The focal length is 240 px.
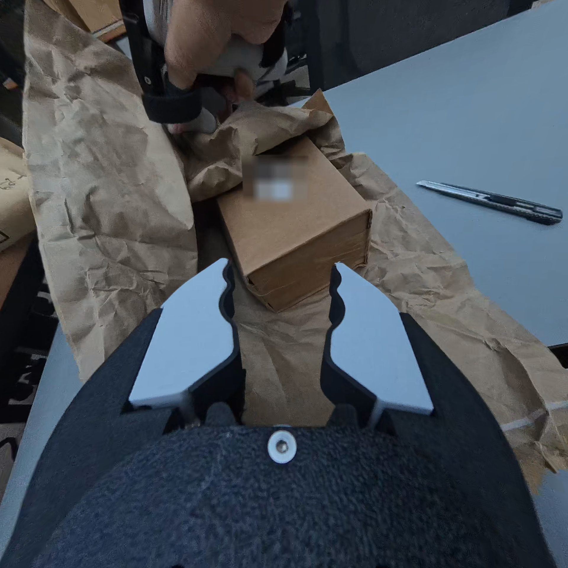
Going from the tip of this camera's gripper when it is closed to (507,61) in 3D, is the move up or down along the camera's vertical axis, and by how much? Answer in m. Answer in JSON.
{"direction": "up", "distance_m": 0.367}

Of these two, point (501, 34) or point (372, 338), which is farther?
point (501, 34)

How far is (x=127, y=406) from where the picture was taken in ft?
0.19

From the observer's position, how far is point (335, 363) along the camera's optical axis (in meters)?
0.07

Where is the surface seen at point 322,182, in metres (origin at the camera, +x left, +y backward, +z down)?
(-0.039, -0.241, -0.103)

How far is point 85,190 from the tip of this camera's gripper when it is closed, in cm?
16.7

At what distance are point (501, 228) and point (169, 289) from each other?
0.37 meters

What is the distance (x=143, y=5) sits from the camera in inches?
6.67

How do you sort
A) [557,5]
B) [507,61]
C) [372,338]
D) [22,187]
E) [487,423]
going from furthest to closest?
[557,5] > [507,61] > [22,187] > [372,338] > [487,423]

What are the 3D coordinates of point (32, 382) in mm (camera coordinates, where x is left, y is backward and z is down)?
(1079, -1023, 425)

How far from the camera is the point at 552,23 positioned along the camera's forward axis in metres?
0.42

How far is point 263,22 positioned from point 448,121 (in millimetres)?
355

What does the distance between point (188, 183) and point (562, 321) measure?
0.39 meters

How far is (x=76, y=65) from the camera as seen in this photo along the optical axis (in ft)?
0.74

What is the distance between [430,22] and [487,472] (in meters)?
0.79

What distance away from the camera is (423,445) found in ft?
0.17

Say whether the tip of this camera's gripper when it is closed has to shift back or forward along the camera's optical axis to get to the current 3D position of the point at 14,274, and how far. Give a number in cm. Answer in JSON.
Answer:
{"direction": "forward", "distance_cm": 24.1}

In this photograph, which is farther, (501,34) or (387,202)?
(501,34)

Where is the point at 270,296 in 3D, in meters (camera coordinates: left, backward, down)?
(0.015, -0.264, 0.014)

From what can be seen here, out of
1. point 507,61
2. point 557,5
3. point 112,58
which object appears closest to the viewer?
point 112,58

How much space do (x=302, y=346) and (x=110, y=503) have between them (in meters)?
0.24

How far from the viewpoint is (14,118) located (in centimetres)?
397.0

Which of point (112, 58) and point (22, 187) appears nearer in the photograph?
point (112, 58)

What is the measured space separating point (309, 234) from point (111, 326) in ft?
0.55

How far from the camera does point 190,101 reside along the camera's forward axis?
21.1cm

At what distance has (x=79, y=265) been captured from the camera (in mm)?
161

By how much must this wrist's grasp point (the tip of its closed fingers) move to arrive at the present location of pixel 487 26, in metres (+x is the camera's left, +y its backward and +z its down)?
(-0.397, -0.321, -0.489)
